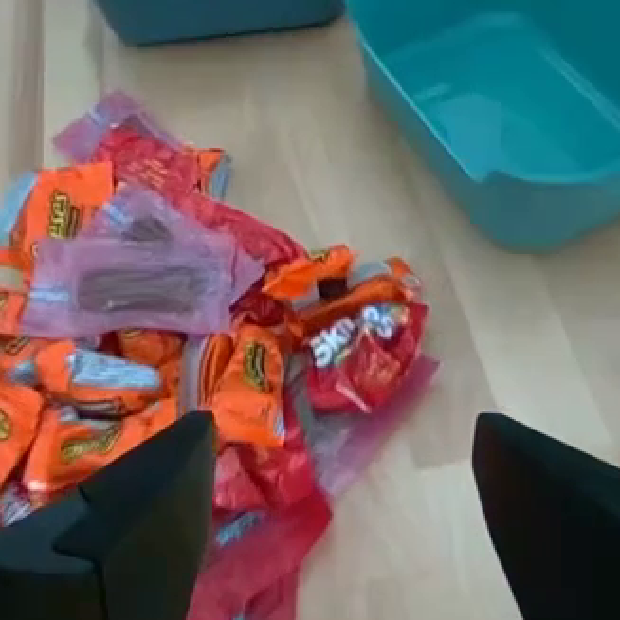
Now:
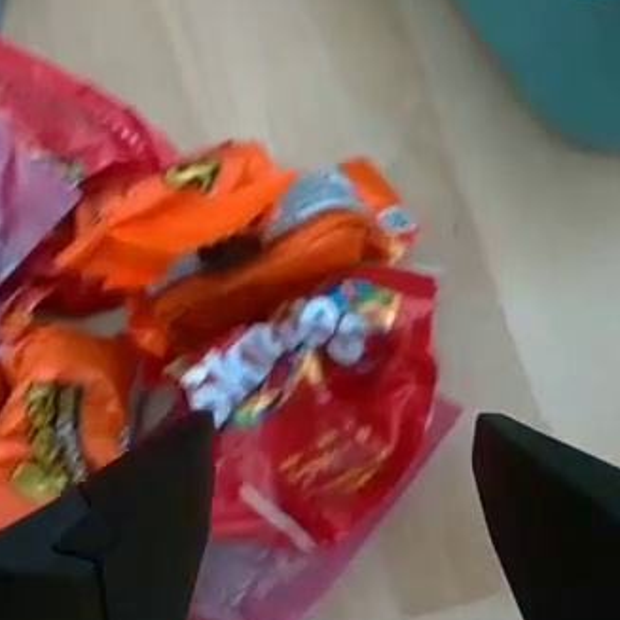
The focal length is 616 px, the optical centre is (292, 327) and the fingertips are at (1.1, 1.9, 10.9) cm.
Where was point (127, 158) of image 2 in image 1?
[284, 256]
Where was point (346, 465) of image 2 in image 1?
[383, 374]
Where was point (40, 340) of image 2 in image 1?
[246, 330]
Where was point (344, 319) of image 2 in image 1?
[383, 317]
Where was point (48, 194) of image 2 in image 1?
[251, 269]
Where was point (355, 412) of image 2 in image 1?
[388, 354]
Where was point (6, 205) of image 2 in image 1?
[234, 273]
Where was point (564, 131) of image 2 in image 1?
[499, 242]
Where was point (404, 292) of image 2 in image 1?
[411, 309]
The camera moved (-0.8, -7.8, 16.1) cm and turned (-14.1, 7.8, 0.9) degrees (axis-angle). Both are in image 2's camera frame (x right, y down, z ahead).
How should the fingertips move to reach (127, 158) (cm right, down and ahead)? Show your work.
Same point in image 1: (284, 256)
Lens distortion: small
With the camera's turn undone = (284, 256) rotated by (14.1, -7.8, -0.9) degrees = (193, 93)
Parallax in x = 193 - 127 = 66 px
Pixels from centre = 193 - 292 = -99 px
Depth = (focal length * move right - pixels from centre * move ahead) / parallax = (616 * (-0.8) - (-99) * 16.1) / 66 = (-492.8 - (-1593.9)) / 66 = 1101.1 / 66 = 16.7 cm
Right of the camera = (x - centre x) * depth / focal length = (127 - 292) * 16.7 / 616 = -4.5 cm
Down from the camera = (y - centre y) * depth / focal length = (158 - 327) * 16.7 / 616 = -4.6 cm
From the fingertips = (right, down, depth) - fingertips = (-4.5, -4.6, 16.7) - (1.1, 1.9, 10.9) = (-5.6, -6.5, 5.8) cm
If I closed now, would that point be between the fingertips? no
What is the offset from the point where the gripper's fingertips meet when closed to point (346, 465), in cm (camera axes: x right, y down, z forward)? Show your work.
Same point in image 1: (383, 374)
Lens distortion: small
With the camera's turn undone = (383, 374) rotated by (14.1, -7.8, -0.9) degrees = (298, 221)
Parallax in y = 221 - 465 = -244 px
Pixels from centre = 221 - 327 = -106 px
Depth = (focal length * move down - pixels from centre * move ahead) / parallax = (616 * (-7.8) - (-106) * 16.1) / (-244) = (-4804.8 - (-1706.6)) / (-244) = -3098.2 / (-244) = 12.7 cm
Right of the camera = (x - centre x) * depth / focal length = (346 - 292) * 12.7 / 616 = 1.1 cm
Down from the camera = (y - centre y) * depth / focal length = (465 - 327) * 12.7 / 616 = 2.8 cm
From the fingertips = (right, down, depth) - fingertips = (1.1, 2.8, 12.7) - (1.1, 1.9, 10.9) = (0.0, 0.9, 1.8) cm
If I closed now, would that point be between the fingertips? maybe
